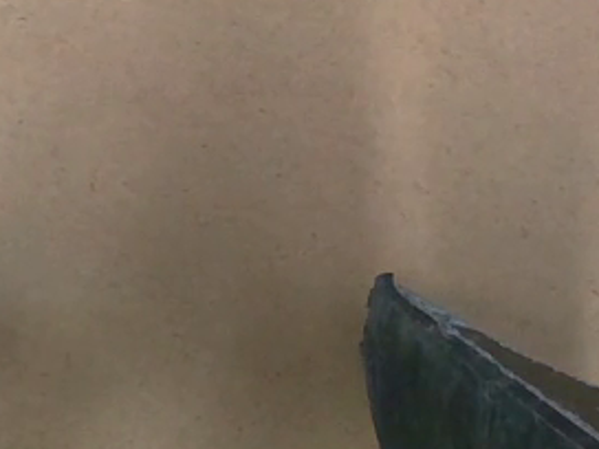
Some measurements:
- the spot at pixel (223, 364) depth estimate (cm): 16.1
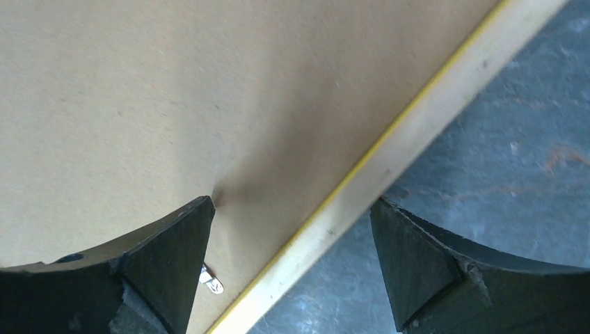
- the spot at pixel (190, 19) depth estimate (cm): 14.3
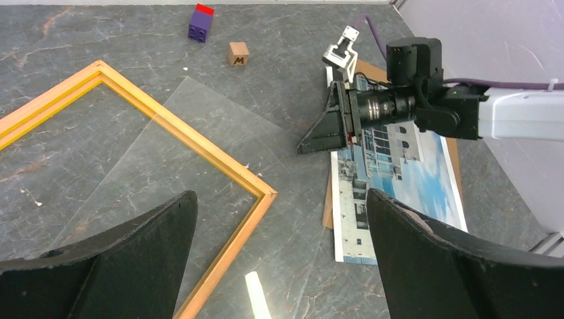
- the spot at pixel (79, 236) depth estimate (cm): 35.4
